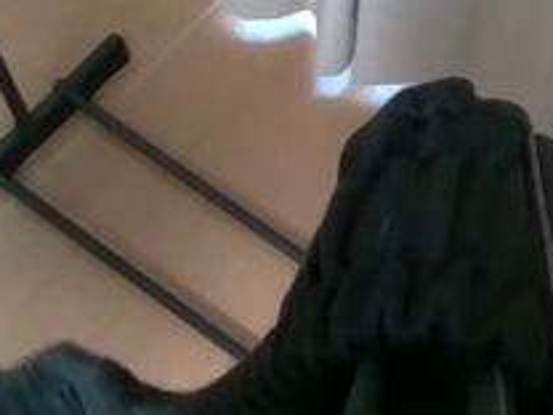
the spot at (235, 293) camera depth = 129 centimetres
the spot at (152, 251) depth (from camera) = 132 centimetres
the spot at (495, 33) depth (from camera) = 114 centimetres
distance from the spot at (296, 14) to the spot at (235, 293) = 48 centimetres
